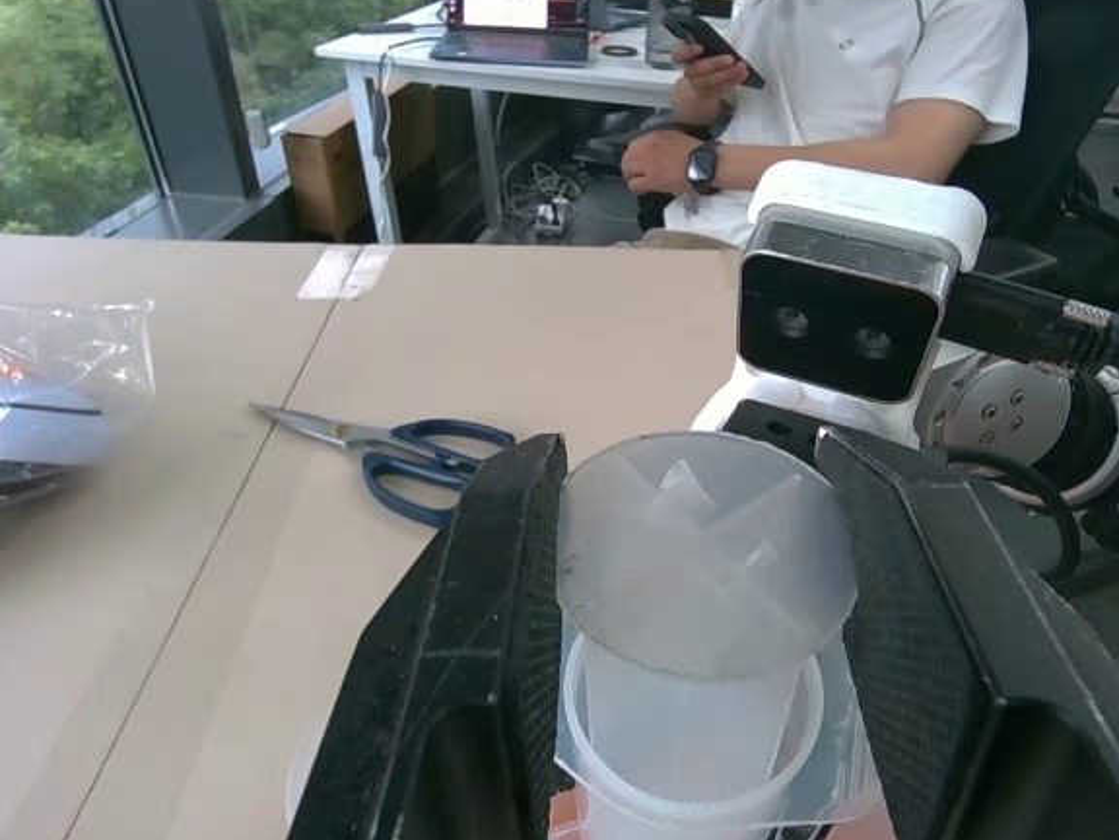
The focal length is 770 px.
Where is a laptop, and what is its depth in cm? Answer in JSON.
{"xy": [519, 0], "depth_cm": 141.6}
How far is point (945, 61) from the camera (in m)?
0.919
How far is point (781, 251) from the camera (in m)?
0.153
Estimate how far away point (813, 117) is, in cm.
102.0
